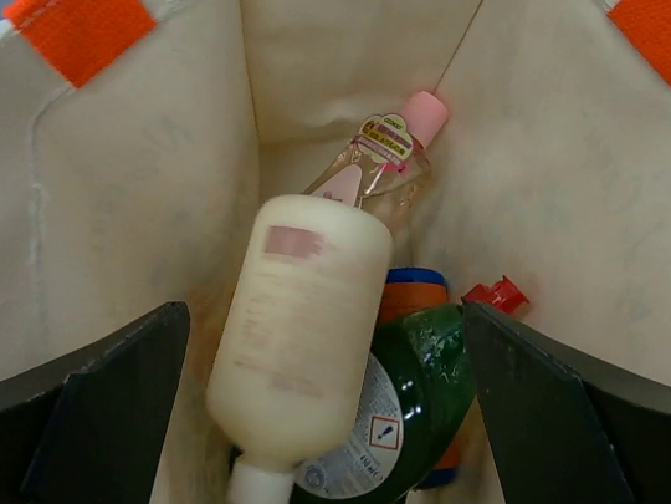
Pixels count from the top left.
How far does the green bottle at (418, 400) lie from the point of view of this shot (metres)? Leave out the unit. 0.244
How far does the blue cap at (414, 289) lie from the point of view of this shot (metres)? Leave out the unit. 0.326
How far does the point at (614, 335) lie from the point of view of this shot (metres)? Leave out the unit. 0.217
